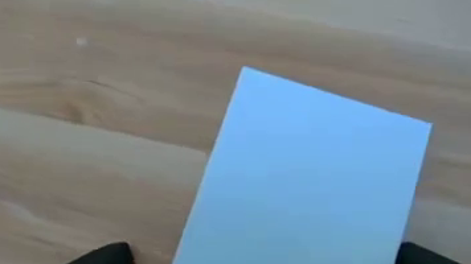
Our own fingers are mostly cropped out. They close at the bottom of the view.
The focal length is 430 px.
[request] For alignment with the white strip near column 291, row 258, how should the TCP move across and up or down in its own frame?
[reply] Needs 5 mm to the right and 7 mm up to point at the white strip near column 291, row 258.
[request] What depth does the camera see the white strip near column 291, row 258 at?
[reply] Close to 97 mm.
